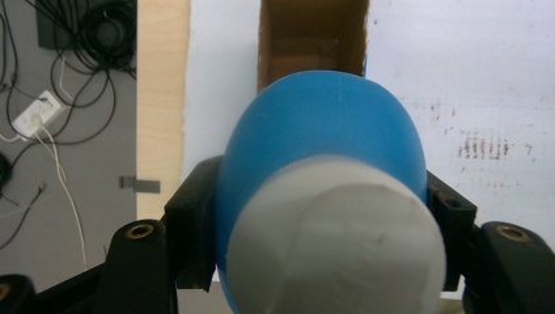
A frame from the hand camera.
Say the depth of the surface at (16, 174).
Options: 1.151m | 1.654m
1.151m
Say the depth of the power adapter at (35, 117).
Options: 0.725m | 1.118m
1.118m
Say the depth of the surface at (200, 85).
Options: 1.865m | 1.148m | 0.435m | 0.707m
0.435m
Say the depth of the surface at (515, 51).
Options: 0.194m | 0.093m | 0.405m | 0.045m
0.405m
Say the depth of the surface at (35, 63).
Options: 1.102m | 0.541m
1.102m
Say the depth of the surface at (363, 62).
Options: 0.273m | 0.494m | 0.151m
0.273m
